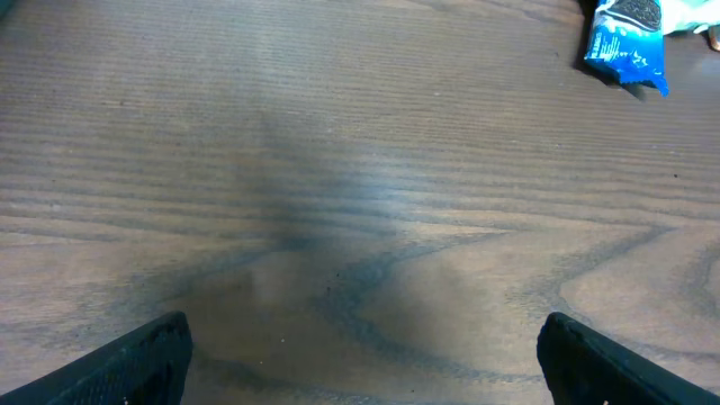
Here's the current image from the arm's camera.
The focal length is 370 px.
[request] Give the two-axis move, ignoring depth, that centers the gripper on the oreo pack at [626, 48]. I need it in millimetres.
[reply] right 191 millimetres, up 58 millimetres
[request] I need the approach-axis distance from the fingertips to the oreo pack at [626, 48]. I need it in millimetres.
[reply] roughly 214 millimetres
